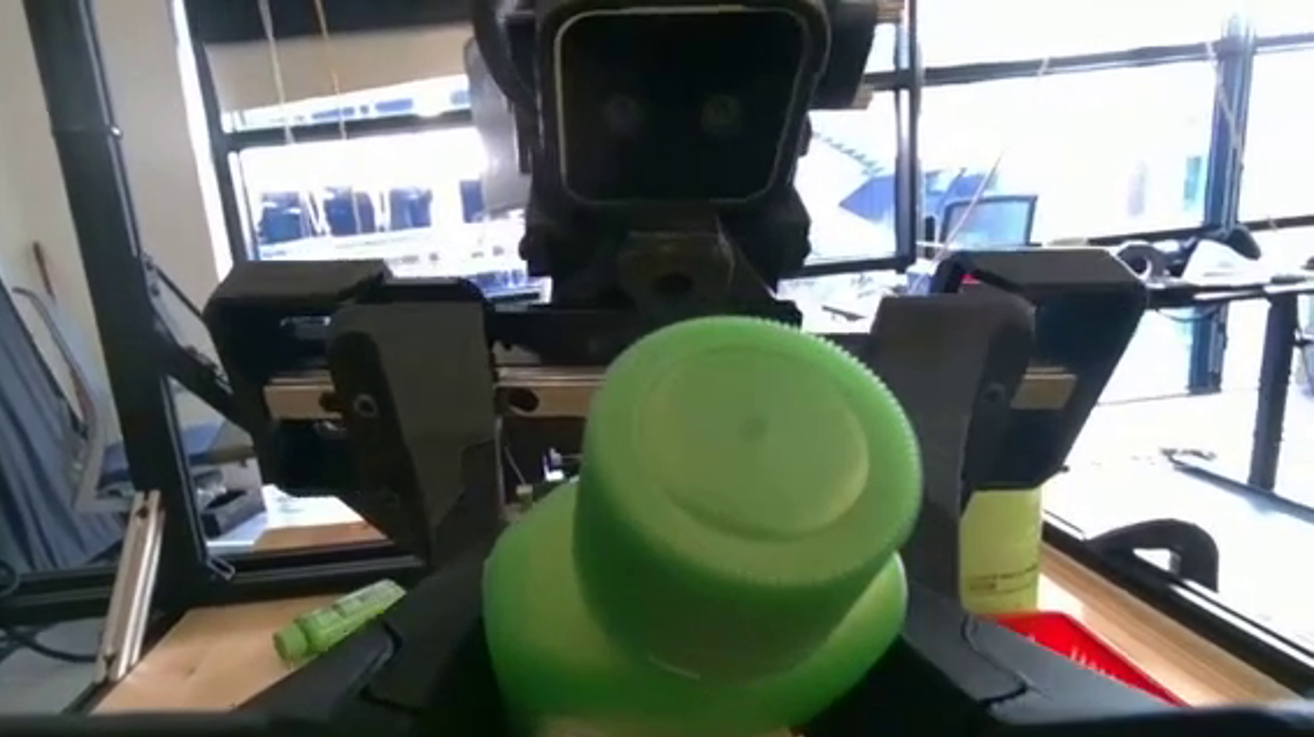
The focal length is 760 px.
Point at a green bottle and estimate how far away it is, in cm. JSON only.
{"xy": [696, 582], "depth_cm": 5.3}
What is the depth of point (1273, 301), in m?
2.441
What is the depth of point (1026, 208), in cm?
338.3
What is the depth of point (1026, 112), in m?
3.294
